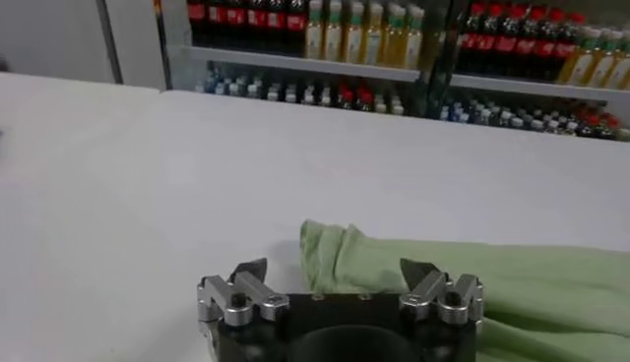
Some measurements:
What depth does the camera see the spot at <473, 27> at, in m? 1.135
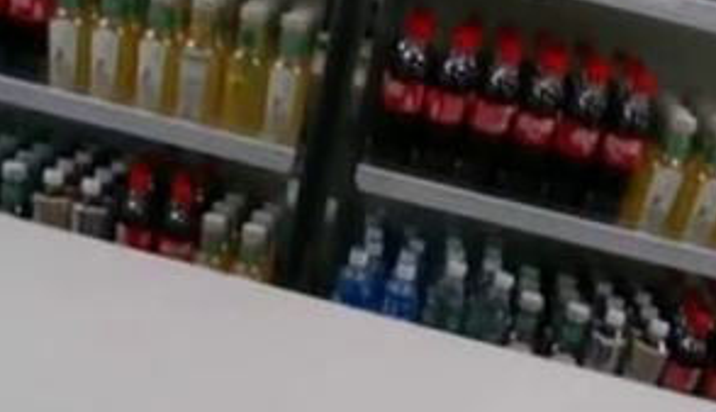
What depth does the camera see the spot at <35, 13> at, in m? 1.331
